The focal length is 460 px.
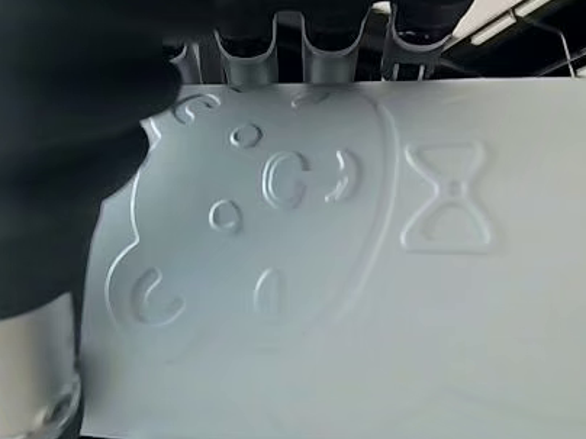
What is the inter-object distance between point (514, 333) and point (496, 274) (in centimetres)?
1.1

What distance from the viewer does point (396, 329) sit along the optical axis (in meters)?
0.088

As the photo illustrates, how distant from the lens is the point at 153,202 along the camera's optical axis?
9.9 cm

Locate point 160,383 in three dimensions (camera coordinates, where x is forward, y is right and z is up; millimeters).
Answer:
(93, -27, -33)

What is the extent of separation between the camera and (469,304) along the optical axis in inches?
3.42

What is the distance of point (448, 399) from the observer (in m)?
0.087

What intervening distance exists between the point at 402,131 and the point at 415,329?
0.132 ft

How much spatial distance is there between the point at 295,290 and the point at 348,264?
1.2cm

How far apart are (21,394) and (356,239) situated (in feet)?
0.205

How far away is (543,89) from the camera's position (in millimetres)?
98

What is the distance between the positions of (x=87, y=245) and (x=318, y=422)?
0.055 metres

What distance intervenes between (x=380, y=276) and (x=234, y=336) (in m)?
0.031

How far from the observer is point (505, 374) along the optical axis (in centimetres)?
8.5

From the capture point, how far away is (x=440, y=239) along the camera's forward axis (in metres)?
0.089

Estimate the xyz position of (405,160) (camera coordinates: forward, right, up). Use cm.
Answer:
(9.4, 2.3, 1.2)

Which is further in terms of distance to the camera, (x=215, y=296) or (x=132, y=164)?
(x=215, y=296)

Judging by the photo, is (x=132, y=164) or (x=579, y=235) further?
(x=579, y=235)

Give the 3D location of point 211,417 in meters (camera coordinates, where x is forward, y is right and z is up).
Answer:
(0.094, -0.017, -0.040)

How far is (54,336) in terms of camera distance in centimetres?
7.1

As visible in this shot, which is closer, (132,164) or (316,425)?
(132,164)

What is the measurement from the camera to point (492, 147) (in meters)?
0.092
